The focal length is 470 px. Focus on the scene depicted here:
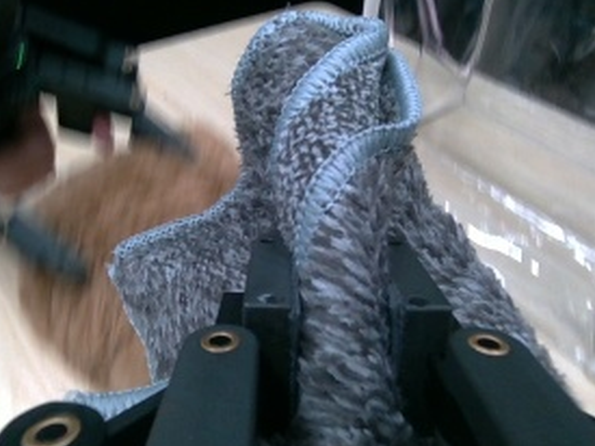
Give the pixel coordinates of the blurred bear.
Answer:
(135,208)

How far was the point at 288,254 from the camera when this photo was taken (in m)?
0.092

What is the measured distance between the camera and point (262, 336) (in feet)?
0.242

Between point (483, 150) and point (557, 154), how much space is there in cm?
6.5

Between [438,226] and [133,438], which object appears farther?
[438,226]

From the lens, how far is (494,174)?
40.5 cm

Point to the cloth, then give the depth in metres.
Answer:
[329, 111], 0.101 metres

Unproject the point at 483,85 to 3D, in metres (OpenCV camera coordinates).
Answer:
(0.193, -0.143, 0.499)

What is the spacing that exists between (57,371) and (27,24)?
181mm

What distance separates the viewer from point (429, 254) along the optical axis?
123 mm

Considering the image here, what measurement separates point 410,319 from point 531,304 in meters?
0.268

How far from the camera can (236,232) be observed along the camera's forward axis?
0.135 m

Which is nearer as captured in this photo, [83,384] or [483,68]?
[83,384]

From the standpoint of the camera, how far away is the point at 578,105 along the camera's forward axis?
1.511ft

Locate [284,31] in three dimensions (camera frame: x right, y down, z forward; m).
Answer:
(-0.004, -0.056, 0.139)

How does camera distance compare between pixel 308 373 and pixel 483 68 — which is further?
pixel 483 68

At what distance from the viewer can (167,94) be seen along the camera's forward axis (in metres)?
0.486

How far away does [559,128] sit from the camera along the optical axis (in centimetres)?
46.4

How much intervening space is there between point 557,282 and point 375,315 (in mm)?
288
